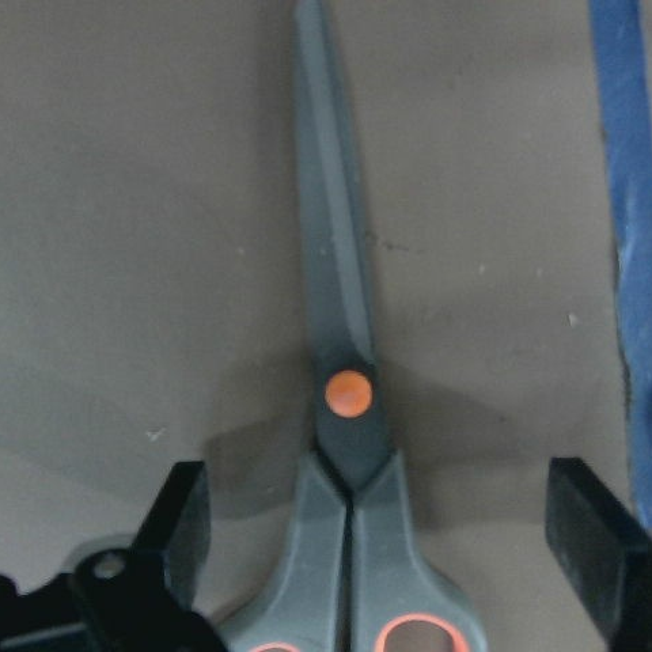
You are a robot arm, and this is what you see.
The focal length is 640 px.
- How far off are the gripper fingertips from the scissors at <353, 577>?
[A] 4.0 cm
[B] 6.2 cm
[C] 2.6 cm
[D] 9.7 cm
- [C]
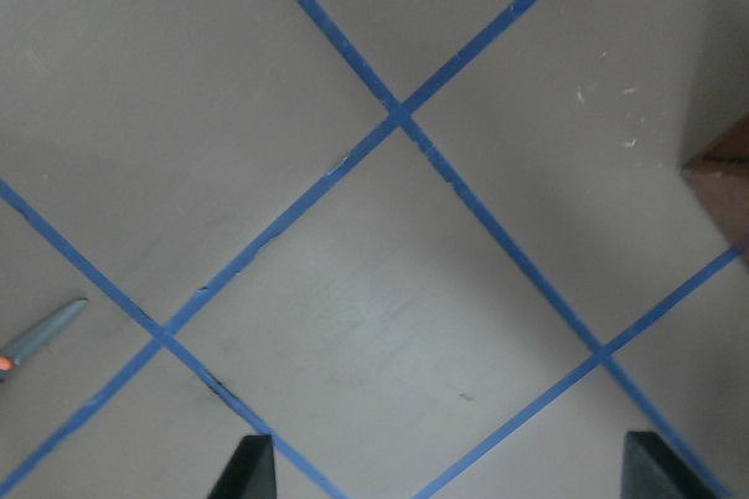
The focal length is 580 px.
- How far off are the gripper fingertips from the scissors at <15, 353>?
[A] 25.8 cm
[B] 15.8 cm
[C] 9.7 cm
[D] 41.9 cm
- [D]
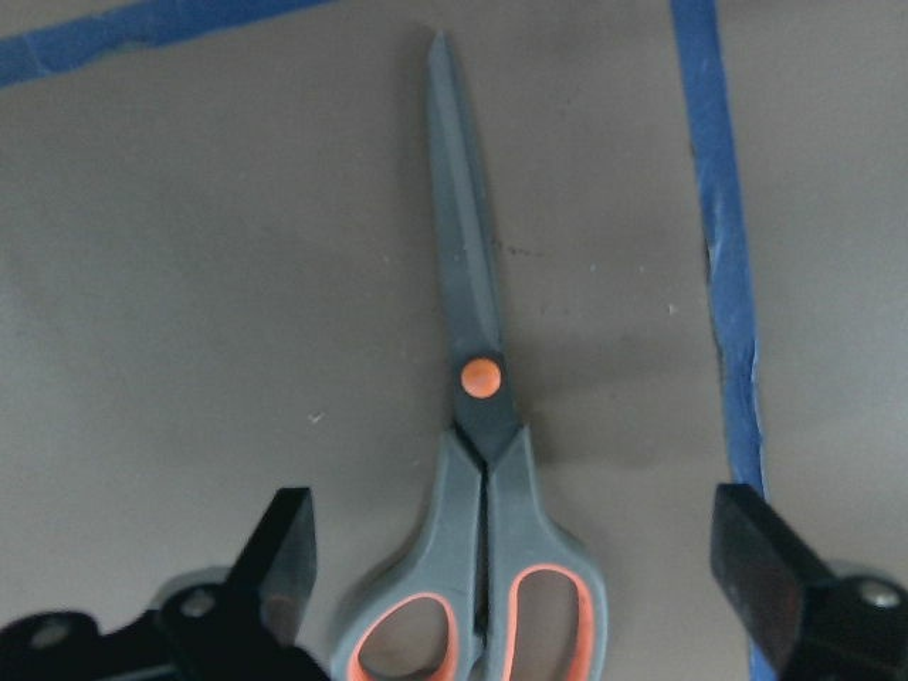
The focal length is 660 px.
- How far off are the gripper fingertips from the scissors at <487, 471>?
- 1.7 cm
